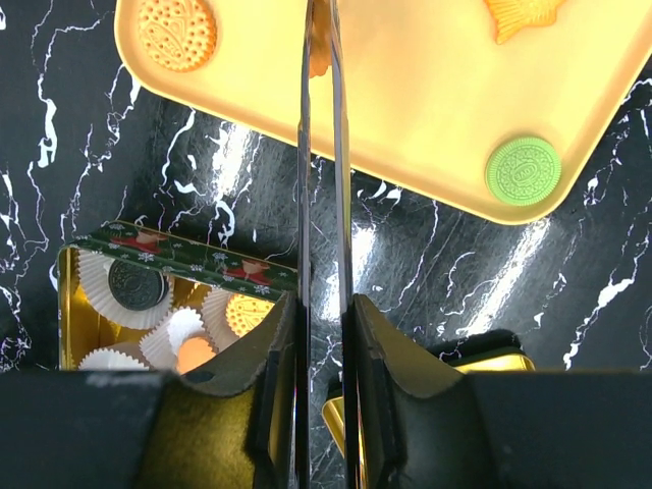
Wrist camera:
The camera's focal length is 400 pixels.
Q1. Checking: how far is the point at (584, 50) from my camera right now? I need it in meters.
A1. I'd say 0.234 metres.

Q2. Camera distance of the point at (268, 91)? I need it in meters.
A2. Looks like 0.261 metres.

Q3. Quick one: depth of the point at (398, 90)? I need it in meters.
A3. I'd say 0.253 metres.

Q4. Say the depth of the point at (121, 77). I need it in meters.
A4. 0.271 metres, roughly.

Q5. Which one is closer to the lens, the point at (155, 47) or the point at (24, 364), in this image?
A5. The point at (155, 47), by the look of it.

Q6. Please give distance of the point at (155, 47) from the point at (474, 173). I need it in meters.
A6. approx 0.220 metres

Q7. Straight-line distance, the point at (584, 50) to the point at (398, 90)? I need it in meters.
A7. I'd say 0.110 metres.

Q8. So how far away from us is the point at (474, 173) in this picture? I need it in meters.
A8. Looks like 0.266 metres.

